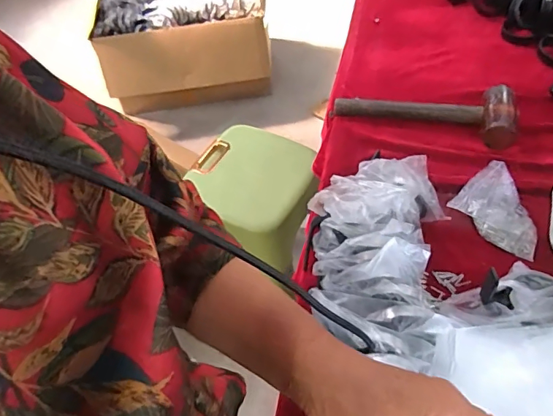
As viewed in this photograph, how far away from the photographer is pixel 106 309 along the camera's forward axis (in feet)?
0.697

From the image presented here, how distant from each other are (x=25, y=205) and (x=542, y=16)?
99.9cm

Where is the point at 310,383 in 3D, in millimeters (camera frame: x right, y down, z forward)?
(21, 107, 278)

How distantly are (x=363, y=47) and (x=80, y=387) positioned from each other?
2.915ft

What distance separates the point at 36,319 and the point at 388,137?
638mm

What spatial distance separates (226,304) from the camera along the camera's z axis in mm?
327

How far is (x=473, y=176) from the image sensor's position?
68.1cm

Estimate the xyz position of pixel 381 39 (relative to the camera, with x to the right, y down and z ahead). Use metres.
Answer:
(0.220, -0.353, 0.941)

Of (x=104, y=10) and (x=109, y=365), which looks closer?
(x=109, y=365)

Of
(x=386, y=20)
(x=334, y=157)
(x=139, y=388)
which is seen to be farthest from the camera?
(x=386, y=20)

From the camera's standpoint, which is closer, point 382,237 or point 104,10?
point 382,237

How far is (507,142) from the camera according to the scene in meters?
0.704

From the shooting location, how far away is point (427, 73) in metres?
0.850

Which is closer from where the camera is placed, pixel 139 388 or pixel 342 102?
pixel 139 388

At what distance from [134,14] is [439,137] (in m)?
1.375

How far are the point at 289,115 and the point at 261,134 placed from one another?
2.464 feet

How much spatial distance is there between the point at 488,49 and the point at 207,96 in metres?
1.148

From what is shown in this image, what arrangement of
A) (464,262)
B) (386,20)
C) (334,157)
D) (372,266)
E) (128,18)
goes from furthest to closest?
(128,18), (386,20), (334,157), (464,262), (372,266)

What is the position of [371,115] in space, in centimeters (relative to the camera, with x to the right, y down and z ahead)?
(16.5, -16.0, 78.2)

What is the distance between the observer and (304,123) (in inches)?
73.31

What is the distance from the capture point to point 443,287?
58.4 centimetres

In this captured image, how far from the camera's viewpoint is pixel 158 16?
1.684 meters

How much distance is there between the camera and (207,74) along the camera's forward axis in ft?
5.646
